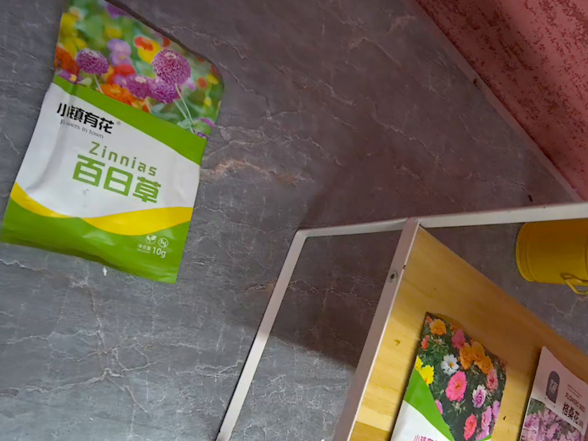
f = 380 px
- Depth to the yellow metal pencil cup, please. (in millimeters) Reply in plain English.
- The yellow metal pencil cup appears at a camera distance of 526 millimeters.
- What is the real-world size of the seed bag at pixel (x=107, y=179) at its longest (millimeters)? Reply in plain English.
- The estimate for the length of the seed bag at pixel (x=107, y=179) is 172 millimeters.
